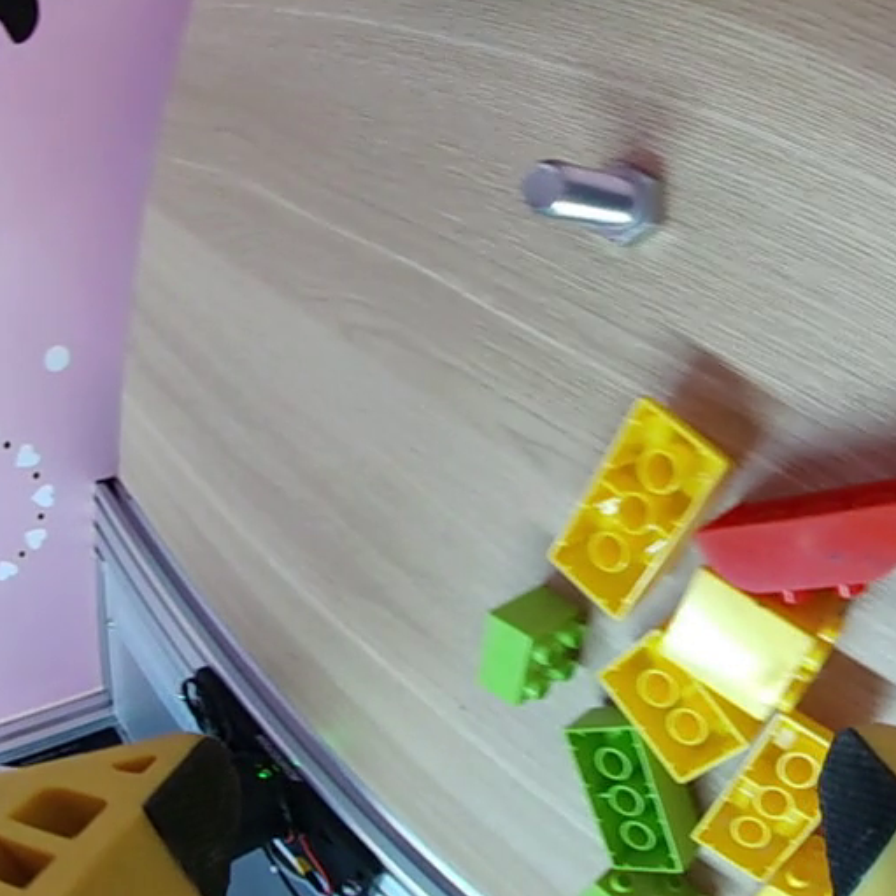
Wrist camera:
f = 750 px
**State which side of the image the loose legos near x=644, y=505 should be moved toward to align with the gripper.
[A] right
[B] left**
B

**gripper left of the small shiny metal cylinder near x=595, y=195?
[A] No
[B] Yes**
B

**To be placed on the small shiny metal cylinder near x=595, y=195, does the loose legos near x=644, y=505 have to go down or up in the frame?
[A] up
[B] down**
A

